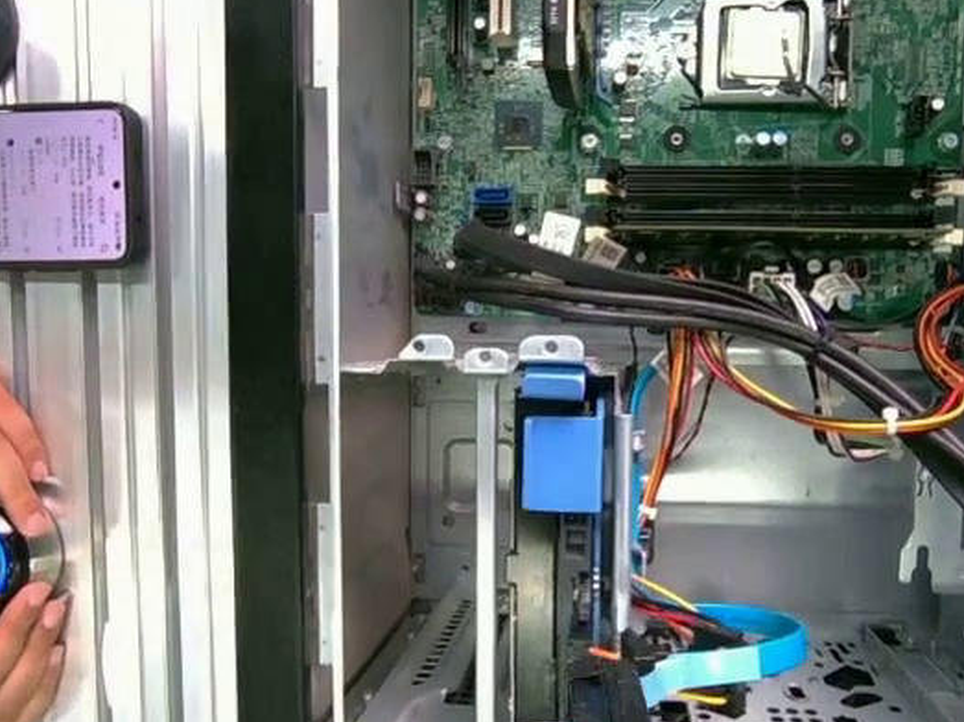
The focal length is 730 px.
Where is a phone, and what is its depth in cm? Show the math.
Pixel: (50, 185)
Endpoints: (59, 104), (59, 269)
Size in pixels = 269 − 104 = 165 px
Real size ≈ 7.9 cm
Distance = focal length × real size / size in pixels = 730 × 7.9 / 165 = 35.0 cm
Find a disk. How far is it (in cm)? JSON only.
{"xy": [563, 461], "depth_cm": 19.6}
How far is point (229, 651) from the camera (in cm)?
37.6
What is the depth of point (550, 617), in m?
0.204
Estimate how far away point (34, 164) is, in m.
0.352
